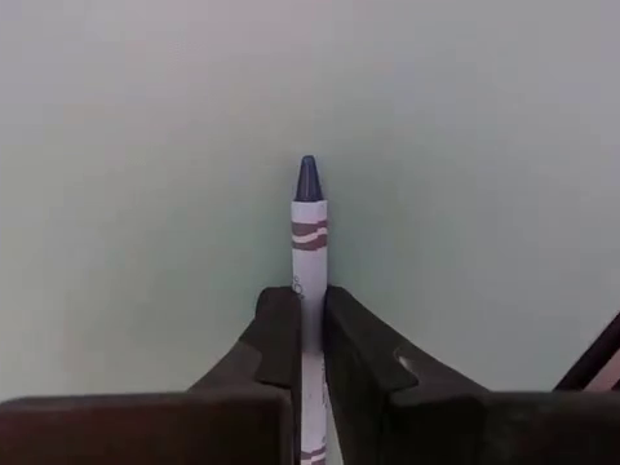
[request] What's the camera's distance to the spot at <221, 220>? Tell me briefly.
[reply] Looks like 0.102 meters.
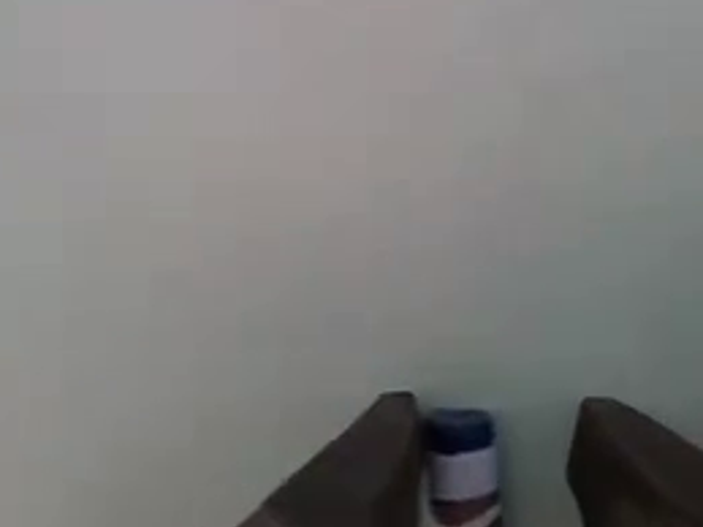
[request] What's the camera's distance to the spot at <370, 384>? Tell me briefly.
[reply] Looks like 0.103 meters.
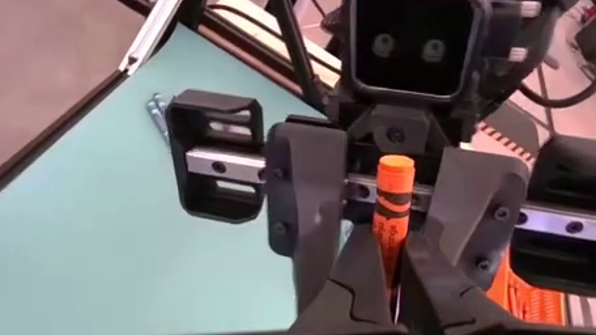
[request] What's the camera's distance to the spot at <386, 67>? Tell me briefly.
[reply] Looks like 0.179 meters.
